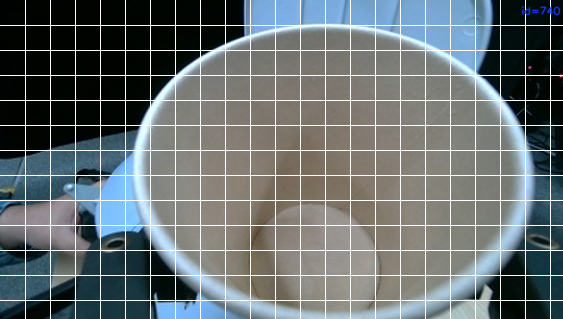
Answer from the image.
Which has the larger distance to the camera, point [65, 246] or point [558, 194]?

point [558, 194]

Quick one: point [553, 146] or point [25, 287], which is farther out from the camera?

point [553, 146]

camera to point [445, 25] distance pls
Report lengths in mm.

151

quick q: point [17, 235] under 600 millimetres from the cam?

Yes

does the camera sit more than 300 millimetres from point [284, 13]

No

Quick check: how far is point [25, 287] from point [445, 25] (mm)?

1406

